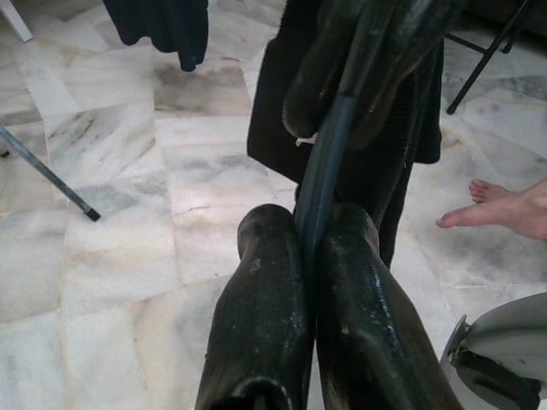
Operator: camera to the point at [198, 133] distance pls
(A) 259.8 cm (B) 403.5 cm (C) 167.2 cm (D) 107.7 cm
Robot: D
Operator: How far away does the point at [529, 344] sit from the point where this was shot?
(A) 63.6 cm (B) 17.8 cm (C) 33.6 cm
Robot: C
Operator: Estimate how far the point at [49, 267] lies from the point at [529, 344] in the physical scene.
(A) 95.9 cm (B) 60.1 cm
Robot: A
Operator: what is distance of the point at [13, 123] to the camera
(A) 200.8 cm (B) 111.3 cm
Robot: B
